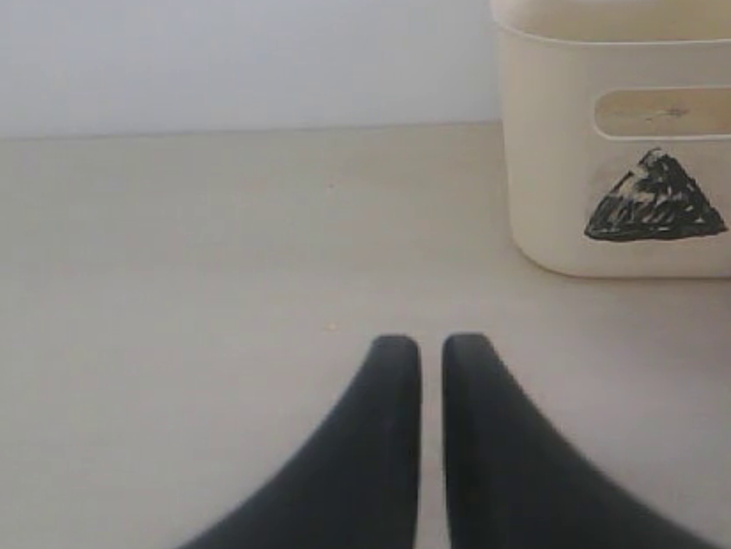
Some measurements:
The distance from the camera to the triangle bin at 668,110 is 48 cm.
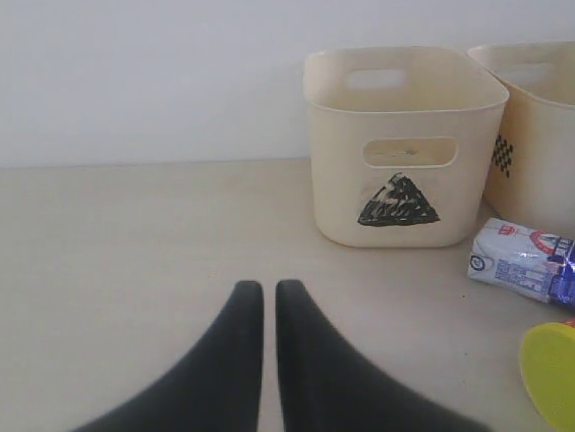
The distance from the camera to the white-blue carton at 532,263 is 40 cm.
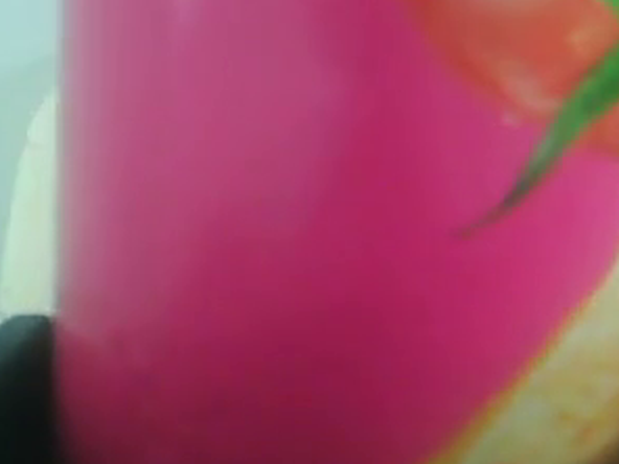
The distance from the camera to the surface at 226,251 is 8 cm.
